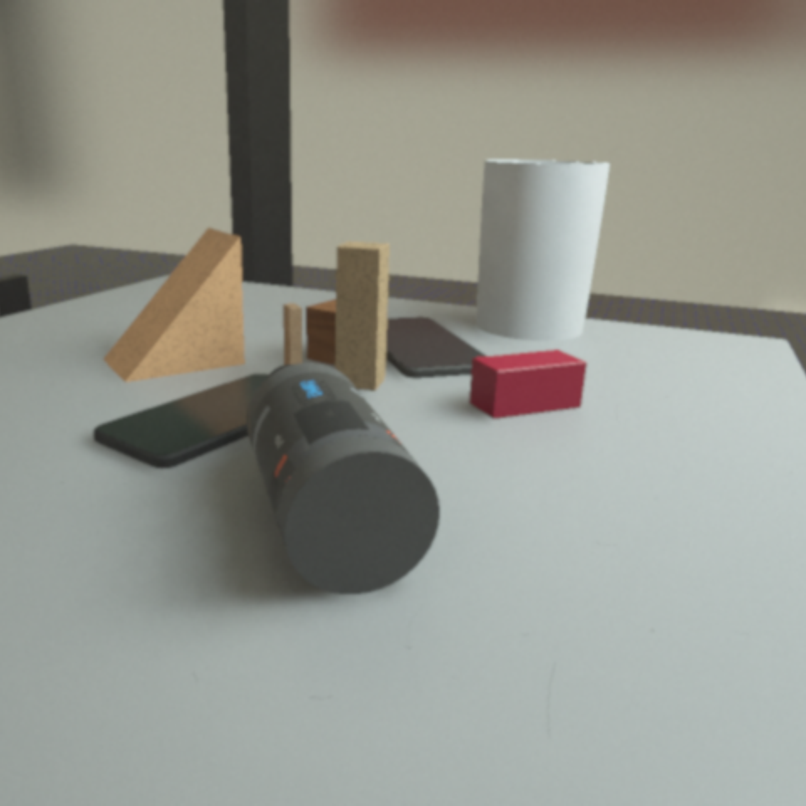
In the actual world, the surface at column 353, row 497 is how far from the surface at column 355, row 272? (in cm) around 25.2 cm
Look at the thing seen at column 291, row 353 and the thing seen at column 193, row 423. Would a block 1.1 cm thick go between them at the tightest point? nope
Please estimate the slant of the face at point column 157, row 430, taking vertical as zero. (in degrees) around 90 deg
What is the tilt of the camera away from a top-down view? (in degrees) around 70 deg
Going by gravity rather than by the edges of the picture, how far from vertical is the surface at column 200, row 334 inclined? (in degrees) around 0 deg
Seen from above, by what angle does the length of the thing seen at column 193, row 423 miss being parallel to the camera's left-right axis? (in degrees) around 56 deg
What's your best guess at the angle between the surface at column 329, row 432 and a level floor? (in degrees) around 15 deg
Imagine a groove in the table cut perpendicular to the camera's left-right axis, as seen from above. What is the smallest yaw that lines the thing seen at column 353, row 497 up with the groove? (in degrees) around 20 deg
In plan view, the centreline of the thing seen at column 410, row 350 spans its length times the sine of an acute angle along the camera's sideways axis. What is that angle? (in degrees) around 19 deg
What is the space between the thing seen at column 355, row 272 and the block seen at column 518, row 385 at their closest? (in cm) around 6.7 cm
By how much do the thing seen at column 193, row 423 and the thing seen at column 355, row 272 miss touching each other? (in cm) around 2.6 cm
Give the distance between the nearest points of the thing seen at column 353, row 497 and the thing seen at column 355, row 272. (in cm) around 8.9 cm
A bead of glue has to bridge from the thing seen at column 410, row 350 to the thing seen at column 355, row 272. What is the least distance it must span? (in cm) around 1.8 cm
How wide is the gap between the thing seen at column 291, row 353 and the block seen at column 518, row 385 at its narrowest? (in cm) around 12.2 cm
